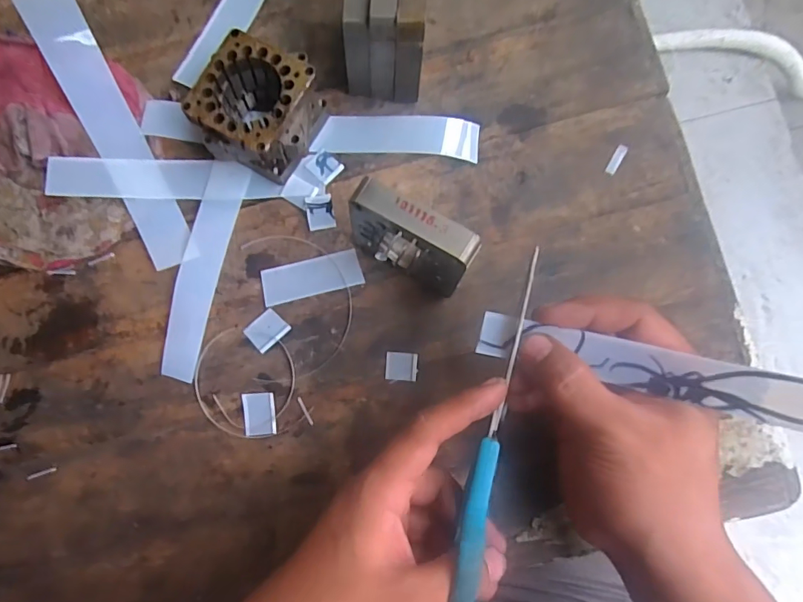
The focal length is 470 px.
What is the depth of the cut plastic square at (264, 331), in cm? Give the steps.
Edge pixels: (251, 343), (281, 317)
Actual size ≈ 2.7 cm
Size in the image = √((281 - 251)² + (343 - 317)²) = 40 px
Distance from the camera = focal length × actual size / size in the image = 470 × 2.7 / 40 = 31.7 cm
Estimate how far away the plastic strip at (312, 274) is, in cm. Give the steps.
Edge pixels: (262, 289), (360, 265)
Actual size ≈ 7.0 cm
Size in the image = √((360 - 262)² + (289 - 265)²) = 101 px
Distance from the camera = focal length × actual size / size in the image = 470 × 7.0 / 101 = 32.6 cm
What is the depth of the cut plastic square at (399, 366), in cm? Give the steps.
Edge pixels: (385, 367), (417, 366)
Actual size ≈ 2.2 cm
Size in the image = √((417 - 385)² + (367 - 366)²) = 32 px
Distance from the camera = focal length × actual size / size in the image = 470 × 2.2 / 32 = 32.3 cm
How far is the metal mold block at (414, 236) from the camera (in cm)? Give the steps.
Edge pixels: (348, 201), (467, 269)
Actual size ≈ 8.1 cm
Size in the image = √((467 - 348)² + (269 - 201)²) = 137 px
Distance from the camera = focal length × actual size / size in the image = 470 × 8.1 / 137 = 27.8 cm
